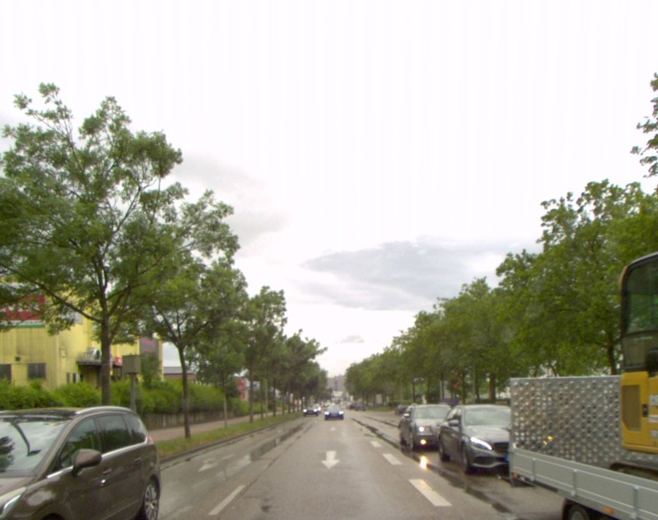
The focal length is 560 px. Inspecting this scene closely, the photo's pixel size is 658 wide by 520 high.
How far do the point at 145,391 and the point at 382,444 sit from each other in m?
19.6

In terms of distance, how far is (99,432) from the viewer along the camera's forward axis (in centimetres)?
616

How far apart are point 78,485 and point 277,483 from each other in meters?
6.89

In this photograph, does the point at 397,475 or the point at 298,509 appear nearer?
the point at 298,509

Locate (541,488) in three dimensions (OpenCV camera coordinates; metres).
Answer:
(2.37, 2.48, 5.84)

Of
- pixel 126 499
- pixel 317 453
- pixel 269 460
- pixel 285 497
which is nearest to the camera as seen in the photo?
pixel 126 499

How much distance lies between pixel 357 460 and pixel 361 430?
1820cm

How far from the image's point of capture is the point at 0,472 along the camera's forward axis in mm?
5756

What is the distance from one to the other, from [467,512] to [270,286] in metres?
32.7

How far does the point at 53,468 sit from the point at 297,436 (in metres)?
23.4

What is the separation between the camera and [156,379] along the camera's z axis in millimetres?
40347

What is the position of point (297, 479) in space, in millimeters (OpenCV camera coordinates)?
(-723, 4760, 11694)

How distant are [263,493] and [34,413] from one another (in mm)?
15038

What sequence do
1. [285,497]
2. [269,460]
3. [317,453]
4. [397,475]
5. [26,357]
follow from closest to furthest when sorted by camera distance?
[285,497], [397,475], [269,460], [317,453], [26,357]

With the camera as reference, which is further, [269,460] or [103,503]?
[269,460]

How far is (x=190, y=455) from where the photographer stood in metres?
18.3

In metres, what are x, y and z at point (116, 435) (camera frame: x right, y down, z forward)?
(-2.64, 2.13, 6.65)

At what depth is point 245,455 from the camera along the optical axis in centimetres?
1779

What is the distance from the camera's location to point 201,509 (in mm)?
8608

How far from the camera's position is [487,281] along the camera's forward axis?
4666 cm

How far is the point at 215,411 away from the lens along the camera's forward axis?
52.3 meters

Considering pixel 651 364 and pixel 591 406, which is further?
pixel 591 406

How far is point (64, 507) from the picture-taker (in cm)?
469
